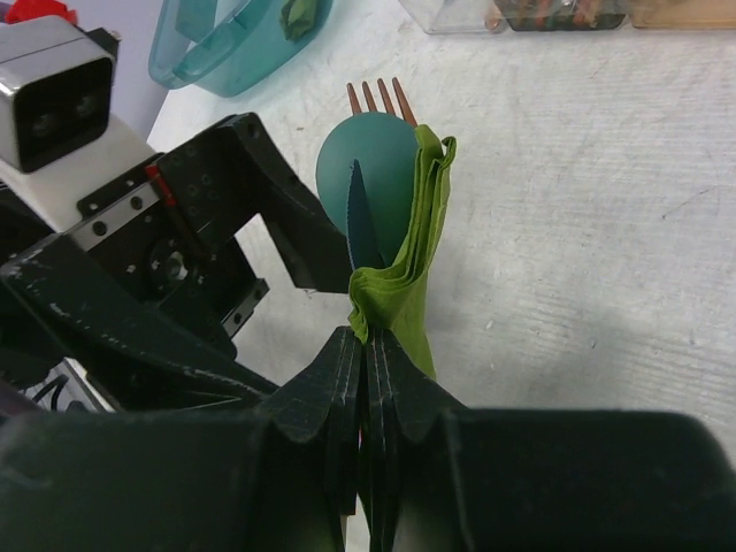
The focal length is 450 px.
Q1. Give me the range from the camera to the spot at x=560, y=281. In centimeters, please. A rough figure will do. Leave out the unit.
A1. 23

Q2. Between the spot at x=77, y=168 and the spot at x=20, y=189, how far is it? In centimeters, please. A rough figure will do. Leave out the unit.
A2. 2

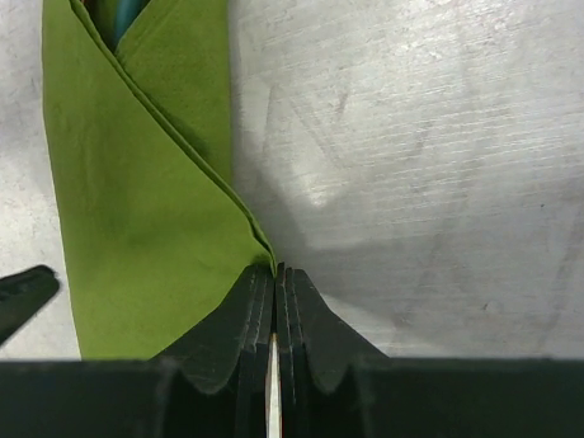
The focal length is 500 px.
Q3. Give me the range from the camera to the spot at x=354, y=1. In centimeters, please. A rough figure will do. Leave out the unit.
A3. 12

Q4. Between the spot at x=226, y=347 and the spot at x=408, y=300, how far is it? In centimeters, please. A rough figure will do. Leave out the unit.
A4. 7

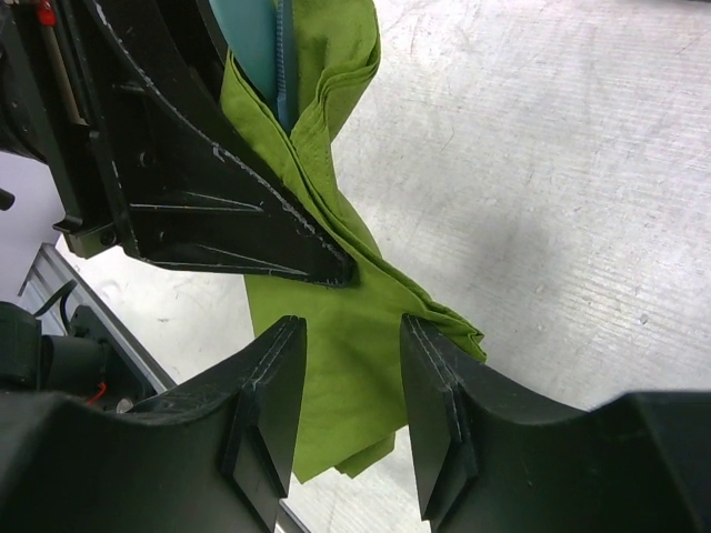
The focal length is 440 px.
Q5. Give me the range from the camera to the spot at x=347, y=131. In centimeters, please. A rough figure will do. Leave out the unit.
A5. 37

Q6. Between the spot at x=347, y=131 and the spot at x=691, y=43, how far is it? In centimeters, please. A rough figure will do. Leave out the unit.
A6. 23

